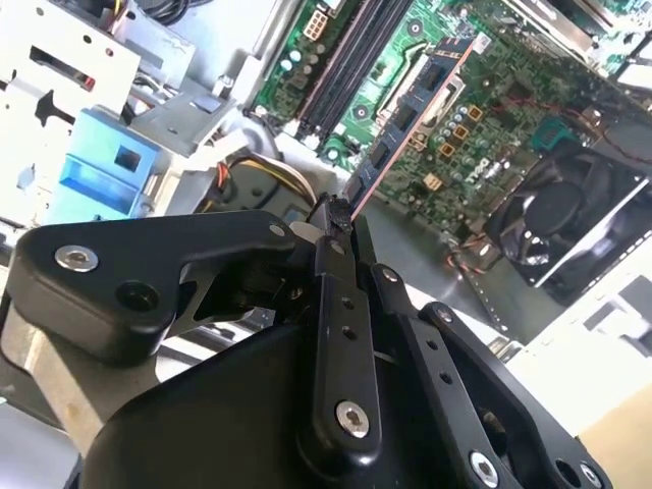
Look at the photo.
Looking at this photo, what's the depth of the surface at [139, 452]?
51 mm or so.
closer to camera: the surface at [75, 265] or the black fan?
The surface at [75, 265], I think.
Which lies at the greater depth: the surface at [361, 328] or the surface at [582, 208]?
the surface at [582, 208]
